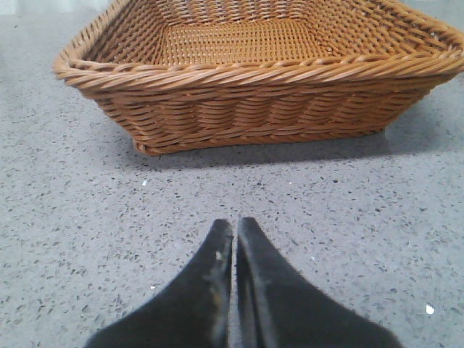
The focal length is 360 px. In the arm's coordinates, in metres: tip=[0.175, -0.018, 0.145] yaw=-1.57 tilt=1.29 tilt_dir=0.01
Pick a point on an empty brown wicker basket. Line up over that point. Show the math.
Empty brown wicker basket: at (254, 101)
Spot straight below the gripper: (229, 328)
Error right in the image ≈ 0.013 m
Error up in the image ≈ 0.108 m
Image right, in the arm's axes = (cos(yaw), sin(yaw)) = (cos(-1.57), sin(-1.57)) = (0.001, -1.000)
Image up, in the arm's axes = (-sin(yaw), cos(yaw)) = (1.000, 0.001)
Move = error right × image right + error up × image up = 0.013 × (0.001, -1.000) + 0.108 × (1.000, 0.001) = (0.108, -0.013) m
New position = tip + move = (0.175, -0.018) + (0.108, -0.013) = (0.283, -0.031) m
Distance to move = √(0.108² + (-0.013)²) = 0.109 m
Lined up before moving (within 0.02 m)? 0.109 ≥ 0.02, so no
